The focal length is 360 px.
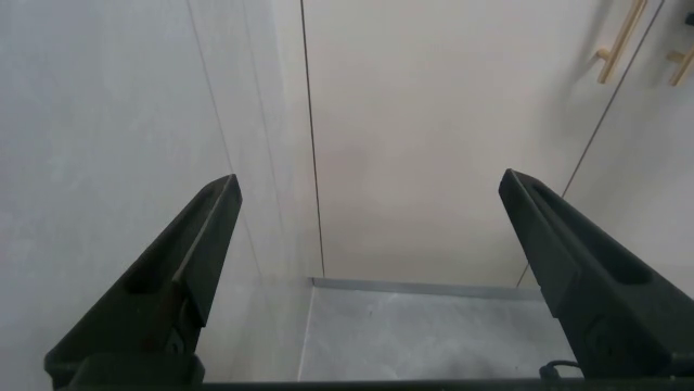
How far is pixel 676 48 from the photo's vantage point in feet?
1.34

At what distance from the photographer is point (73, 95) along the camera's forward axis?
141mm

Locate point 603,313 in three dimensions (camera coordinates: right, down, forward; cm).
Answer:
(5.8, 2.5, 7.8)

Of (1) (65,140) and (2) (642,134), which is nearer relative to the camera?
(1) (65,140)

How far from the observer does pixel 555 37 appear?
40.2 cm

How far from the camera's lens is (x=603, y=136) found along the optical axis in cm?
48.7

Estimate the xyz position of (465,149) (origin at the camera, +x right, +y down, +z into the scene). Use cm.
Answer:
(17.5, -7.5, 51.0)

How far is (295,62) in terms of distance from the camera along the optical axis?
447mm

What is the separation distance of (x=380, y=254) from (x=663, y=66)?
1.604 feet

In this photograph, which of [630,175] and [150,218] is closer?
[150,218]

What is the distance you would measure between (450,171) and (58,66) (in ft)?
1.60

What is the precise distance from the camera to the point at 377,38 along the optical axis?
1.370 feet

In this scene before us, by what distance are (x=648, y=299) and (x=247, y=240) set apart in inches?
12.83

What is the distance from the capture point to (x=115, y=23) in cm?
16.2

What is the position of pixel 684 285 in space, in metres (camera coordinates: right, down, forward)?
(0.701, 0.172, 0.721)

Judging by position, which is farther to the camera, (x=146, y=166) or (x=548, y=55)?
(x=548, y=55)

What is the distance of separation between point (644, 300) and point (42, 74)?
193 millimetres

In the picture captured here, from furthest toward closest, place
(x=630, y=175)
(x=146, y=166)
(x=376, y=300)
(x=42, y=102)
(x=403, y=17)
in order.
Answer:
(x=376, y=300) > (x=630, y=175) > (x=403, y=17) > (x=146, y=166) > (x=42, y=102)

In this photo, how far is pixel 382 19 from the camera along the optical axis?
1.331 ft

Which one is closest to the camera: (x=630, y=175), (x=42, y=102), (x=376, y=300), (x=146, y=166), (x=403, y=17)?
(x=42, y=102)

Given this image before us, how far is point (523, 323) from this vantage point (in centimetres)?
77.9

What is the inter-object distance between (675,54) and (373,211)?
0.43 metres

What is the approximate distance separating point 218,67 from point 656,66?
0.50 metres
